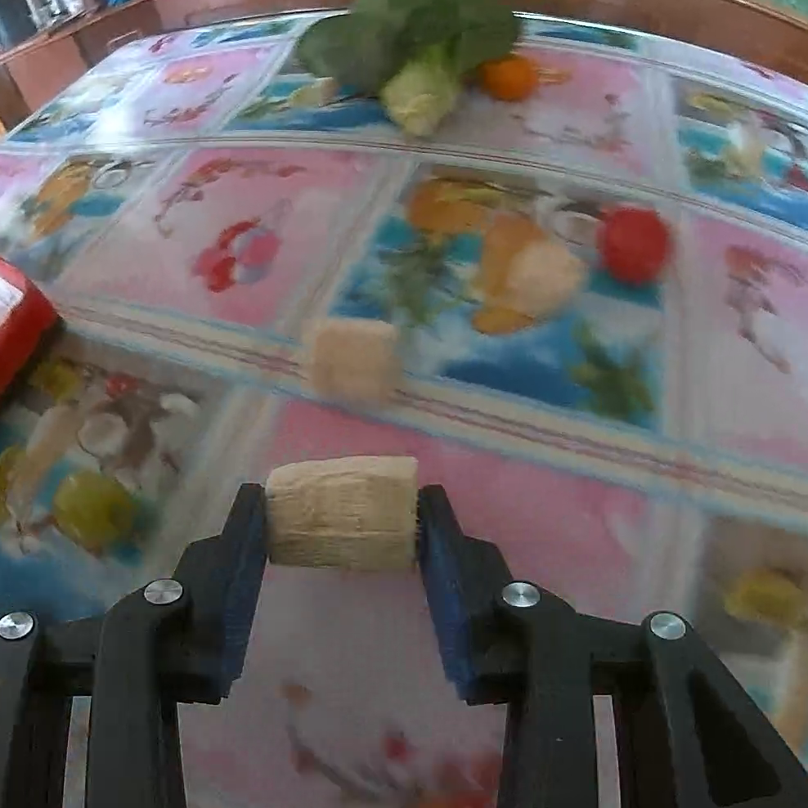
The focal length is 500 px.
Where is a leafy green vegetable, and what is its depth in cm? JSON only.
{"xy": [414, 44], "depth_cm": 22.6}
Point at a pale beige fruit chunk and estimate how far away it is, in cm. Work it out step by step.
Location: (343, 514)
Endpoints: (341, 457), (341, 570)
Size in the image = 570 - 457 = 113 px
True size ≈ 2.6 cm
Depth = focal length * true size / size in the image = 500 * 2.6 / 113 = 11.5 cm
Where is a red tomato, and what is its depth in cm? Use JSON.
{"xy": [632, 244], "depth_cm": 15.8}
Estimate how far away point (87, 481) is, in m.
0.142
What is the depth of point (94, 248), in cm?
25.0
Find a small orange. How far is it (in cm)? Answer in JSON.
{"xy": [509, 77], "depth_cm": 24.8}
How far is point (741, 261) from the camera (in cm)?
16.8
